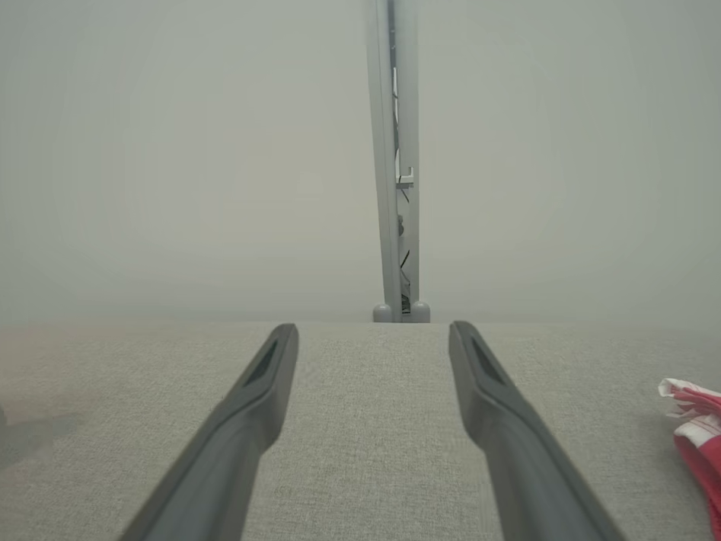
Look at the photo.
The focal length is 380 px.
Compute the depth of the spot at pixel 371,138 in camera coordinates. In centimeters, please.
65.1
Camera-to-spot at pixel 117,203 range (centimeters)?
74.9
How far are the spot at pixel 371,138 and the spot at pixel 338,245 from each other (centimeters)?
20.2
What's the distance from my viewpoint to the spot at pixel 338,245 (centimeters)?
73.3
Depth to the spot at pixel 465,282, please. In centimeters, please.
73.4
